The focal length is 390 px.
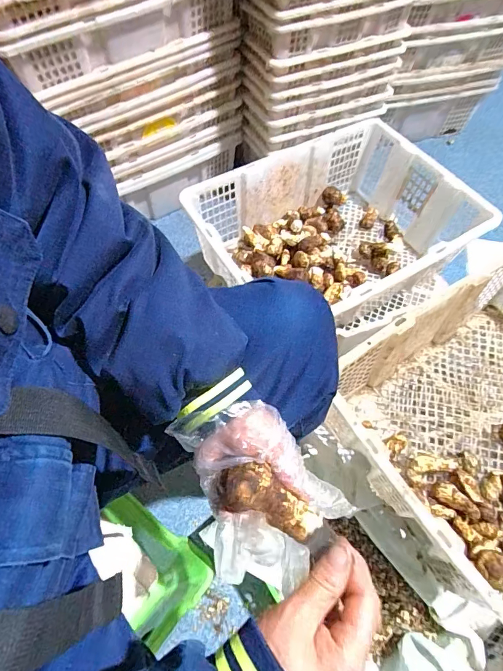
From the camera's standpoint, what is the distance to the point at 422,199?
796 millimetres

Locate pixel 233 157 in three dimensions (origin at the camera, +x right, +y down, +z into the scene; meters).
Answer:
(-0.053, -0.502, 1.082)

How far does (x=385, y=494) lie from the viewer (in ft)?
1.878

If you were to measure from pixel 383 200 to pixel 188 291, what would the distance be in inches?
27.22

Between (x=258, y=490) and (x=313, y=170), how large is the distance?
2.331 ft

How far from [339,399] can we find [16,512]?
37.9 cm

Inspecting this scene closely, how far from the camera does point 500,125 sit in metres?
1.298

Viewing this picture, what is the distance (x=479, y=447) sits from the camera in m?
0.621

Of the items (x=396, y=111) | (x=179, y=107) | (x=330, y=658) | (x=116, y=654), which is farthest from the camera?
(x=396, y=111)

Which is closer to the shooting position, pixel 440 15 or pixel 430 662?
pixel 430 662

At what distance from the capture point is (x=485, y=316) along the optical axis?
0.751m

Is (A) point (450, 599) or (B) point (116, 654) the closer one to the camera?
(B) point (116, 654)

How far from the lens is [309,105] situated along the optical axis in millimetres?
915

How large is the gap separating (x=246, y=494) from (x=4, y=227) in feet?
0.784

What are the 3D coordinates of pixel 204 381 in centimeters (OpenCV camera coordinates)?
(-3.8, 3.5, 30.4)

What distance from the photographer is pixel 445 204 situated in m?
0.748

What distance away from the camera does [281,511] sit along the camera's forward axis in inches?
12.33

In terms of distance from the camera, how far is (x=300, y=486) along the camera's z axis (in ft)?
1.052

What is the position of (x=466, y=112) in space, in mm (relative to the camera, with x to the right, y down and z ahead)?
(669, -695, 1214)

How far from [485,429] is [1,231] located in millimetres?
696

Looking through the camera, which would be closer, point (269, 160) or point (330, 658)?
point (330, 658)

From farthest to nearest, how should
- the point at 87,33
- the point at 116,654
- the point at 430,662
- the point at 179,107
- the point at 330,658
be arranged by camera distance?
the point at 179,107
the point at 87,33
the point at 430,662
the point at 116,654
the point at 330,658

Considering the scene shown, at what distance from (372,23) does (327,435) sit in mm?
859
